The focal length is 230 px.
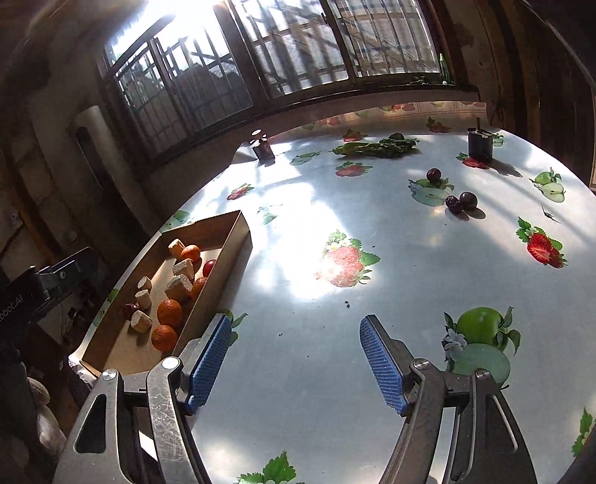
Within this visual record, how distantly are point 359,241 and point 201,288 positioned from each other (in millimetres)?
189

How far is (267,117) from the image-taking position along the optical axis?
3.920 ft

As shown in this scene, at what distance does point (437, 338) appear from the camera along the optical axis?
0.475 feet

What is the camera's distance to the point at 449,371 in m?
0.122

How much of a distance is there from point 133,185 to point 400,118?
6.475ft

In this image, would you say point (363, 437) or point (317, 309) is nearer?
point (363, 437)

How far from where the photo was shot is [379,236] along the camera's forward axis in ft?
0.831

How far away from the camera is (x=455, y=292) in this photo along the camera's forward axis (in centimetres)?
16.6

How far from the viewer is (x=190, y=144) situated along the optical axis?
1452 mm

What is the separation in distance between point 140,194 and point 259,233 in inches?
73.53

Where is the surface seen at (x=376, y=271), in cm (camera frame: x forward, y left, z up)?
(21.7, -8.1, -1.4)

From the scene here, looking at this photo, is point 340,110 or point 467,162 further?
point 340,110

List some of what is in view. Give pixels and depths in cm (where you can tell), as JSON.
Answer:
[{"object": "table", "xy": [372, 223], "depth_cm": 27.4}, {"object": "dark jar", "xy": [262, 147], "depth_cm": 66.4}, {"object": "small dark cup", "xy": [479, 143]}, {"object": "shallow cardboard tray", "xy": [238, 238], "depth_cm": 32.0}]

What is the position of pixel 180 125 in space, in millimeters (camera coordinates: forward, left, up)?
(1508, 951, 1104)

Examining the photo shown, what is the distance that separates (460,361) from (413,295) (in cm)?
7.6

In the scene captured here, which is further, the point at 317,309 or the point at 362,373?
the point at 317,309

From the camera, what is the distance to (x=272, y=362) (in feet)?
0.591

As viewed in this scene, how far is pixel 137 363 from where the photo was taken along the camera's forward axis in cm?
21.4
